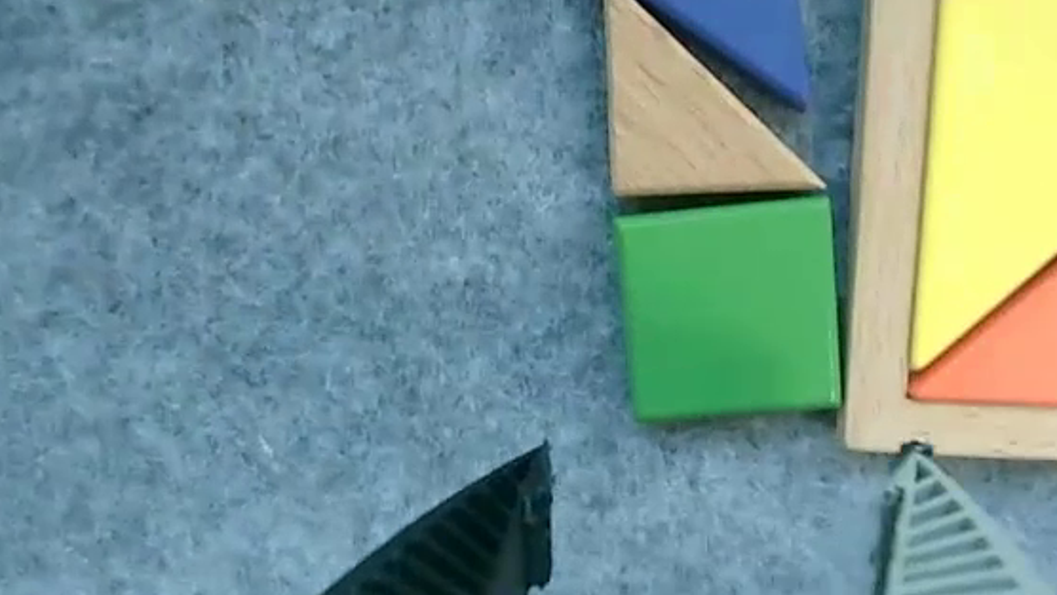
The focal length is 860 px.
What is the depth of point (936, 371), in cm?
14.0
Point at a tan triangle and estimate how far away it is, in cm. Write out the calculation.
Location: (685, 126)
Edge pixels: (612, 187), (716, 78)
Apparent size = sqrt((716 - 612)**2 + (187 - 78)**2) = 151 px
Actual size ~ 2.3 cm
Depth = focal length * actual size / apparent size = 860 * 2.3 / 151 = 13.1 cm
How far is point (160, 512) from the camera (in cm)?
16.8
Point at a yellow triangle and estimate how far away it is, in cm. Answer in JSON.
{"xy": [1056, 71], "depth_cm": 13.0}
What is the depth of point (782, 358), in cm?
14.3
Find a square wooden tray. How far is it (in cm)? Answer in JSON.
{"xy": [867, 170], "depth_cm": 13.6}
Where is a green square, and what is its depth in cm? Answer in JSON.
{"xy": [727, 307], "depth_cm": 14.2}
